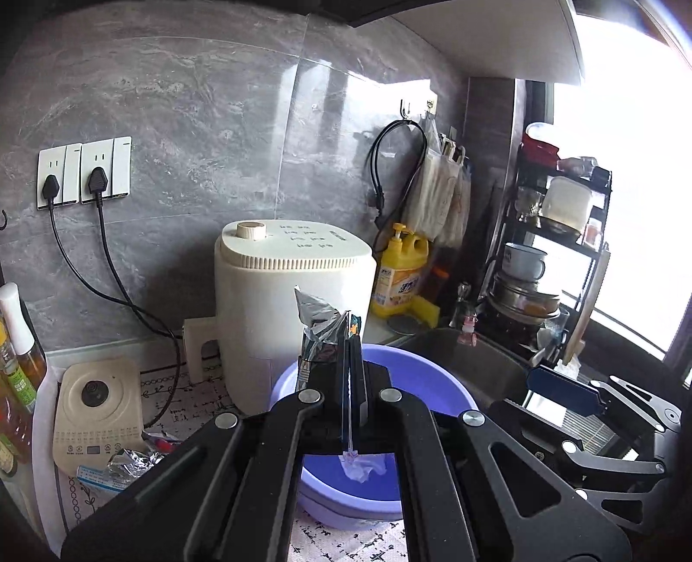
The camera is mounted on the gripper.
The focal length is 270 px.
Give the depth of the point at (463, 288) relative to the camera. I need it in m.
The camera is 0.65 m from the point at (463, 288).
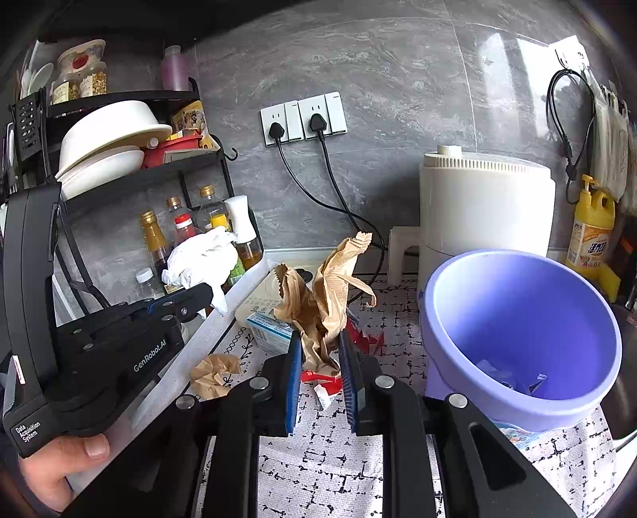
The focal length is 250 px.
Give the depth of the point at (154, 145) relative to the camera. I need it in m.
The camera is 0.30 m from the point at (154, 145).
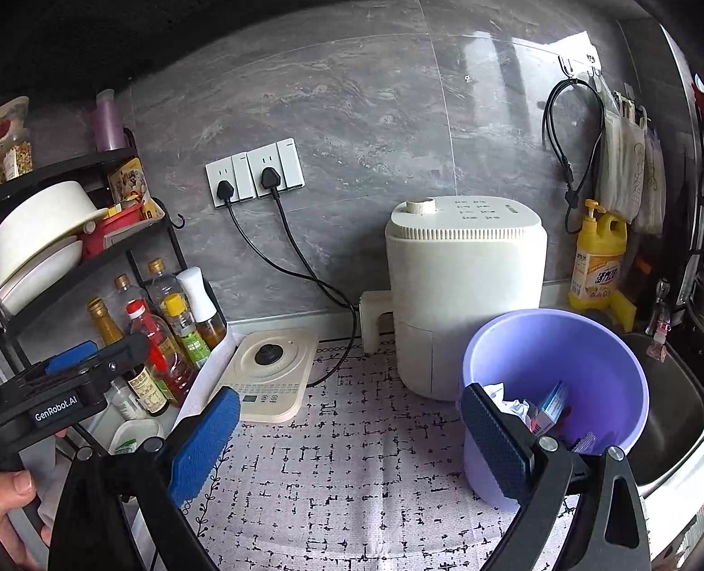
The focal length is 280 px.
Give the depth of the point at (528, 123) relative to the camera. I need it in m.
The camera is 0.38 m from the point at (528, 123).
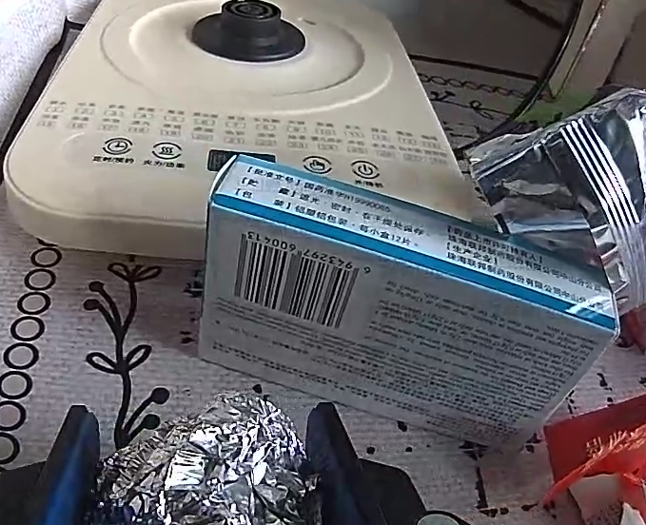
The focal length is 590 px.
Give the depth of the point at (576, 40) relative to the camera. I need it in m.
The camera is 0.29 m from the point at (576, 40).
